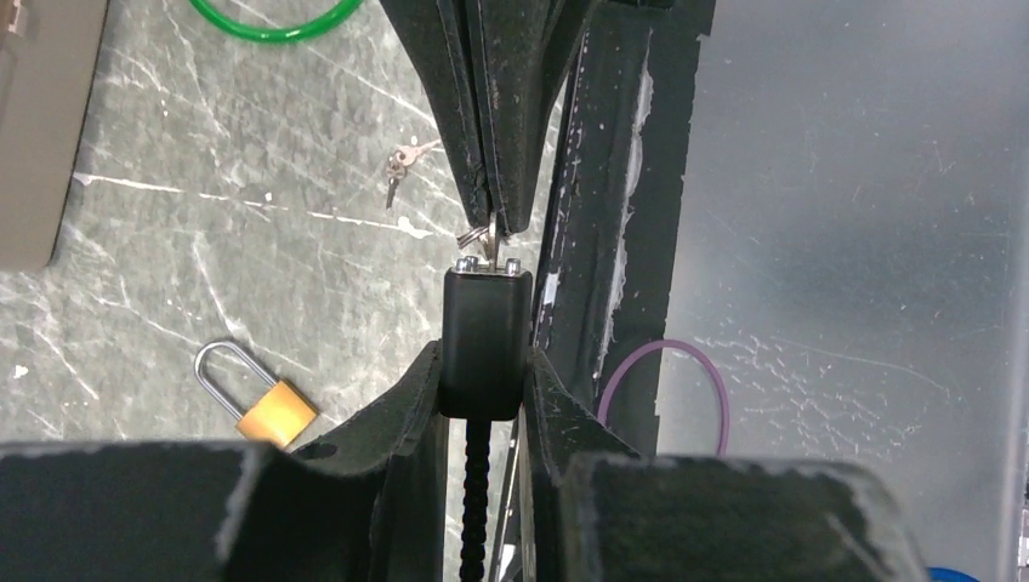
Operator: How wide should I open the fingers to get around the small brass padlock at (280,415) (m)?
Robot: ~0.049 metres.
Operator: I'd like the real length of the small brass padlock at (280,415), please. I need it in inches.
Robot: ~4.7 inches.
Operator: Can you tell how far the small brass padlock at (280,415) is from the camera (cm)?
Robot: ~44.8 centimetres.
